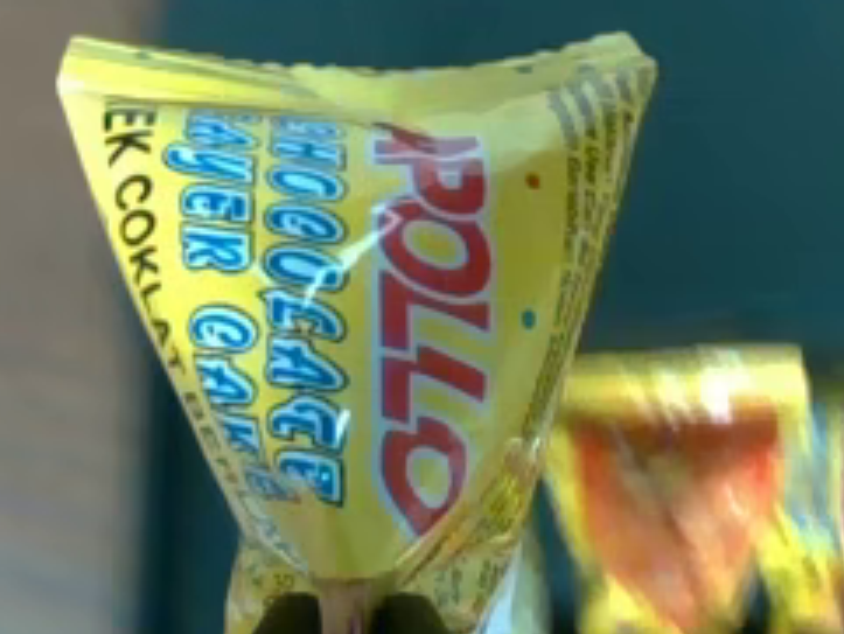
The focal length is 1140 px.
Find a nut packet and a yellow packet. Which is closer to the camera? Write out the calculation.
Nut packet: at (681, 422), depth ≈ 26.1 cm
Yellow packet: at (355, 215), depth ≈ 9.1 cm
Depths: 9.1 < 26.1
Closer: yellow packet
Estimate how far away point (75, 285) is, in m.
0.287
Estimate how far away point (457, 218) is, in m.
0.092
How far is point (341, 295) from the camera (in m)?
0.090
